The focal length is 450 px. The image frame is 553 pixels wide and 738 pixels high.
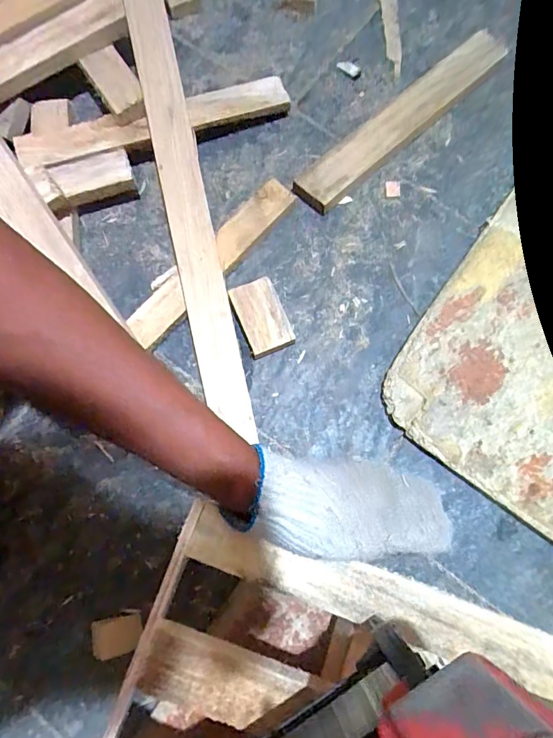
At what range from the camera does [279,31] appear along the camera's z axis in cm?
51.4

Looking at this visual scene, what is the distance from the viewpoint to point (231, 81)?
0.491 meters

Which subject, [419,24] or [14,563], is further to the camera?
[419,24]

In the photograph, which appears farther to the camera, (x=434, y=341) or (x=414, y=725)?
(x=434, y=341)

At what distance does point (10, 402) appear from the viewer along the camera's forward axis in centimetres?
43.0

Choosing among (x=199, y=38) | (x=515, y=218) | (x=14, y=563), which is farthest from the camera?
(x=199, y=38)

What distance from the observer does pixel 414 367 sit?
414 mm

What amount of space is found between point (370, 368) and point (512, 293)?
15.0 cm

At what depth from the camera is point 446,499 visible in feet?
1.341

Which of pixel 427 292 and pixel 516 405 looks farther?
pixel 427 292

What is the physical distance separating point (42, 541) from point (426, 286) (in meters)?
0.437

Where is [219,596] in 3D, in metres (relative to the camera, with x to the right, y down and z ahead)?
(-0.049, 0.197, 0.391)

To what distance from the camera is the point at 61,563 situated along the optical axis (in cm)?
40.1

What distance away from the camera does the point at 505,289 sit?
426 mm

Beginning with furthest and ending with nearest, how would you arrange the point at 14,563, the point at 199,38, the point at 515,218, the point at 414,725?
the point at 199,38, the point at 515,218, the point at 14,563, the point at 414,725

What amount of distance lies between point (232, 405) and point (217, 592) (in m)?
0.163

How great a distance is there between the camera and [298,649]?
0.368m

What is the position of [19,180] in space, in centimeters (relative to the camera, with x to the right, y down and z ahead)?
(-23.0, -16.8, 40.2)

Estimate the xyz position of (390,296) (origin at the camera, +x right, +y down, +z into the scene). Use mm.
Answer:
(114, -72, 449)

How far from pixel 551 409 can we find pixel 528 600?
0.168 metres

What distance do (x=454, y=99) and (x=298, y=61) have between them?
0.588 feet

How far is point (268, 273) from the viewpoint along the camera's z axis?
0.451 metres

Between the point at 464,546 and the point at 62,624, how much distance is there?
35.7cm
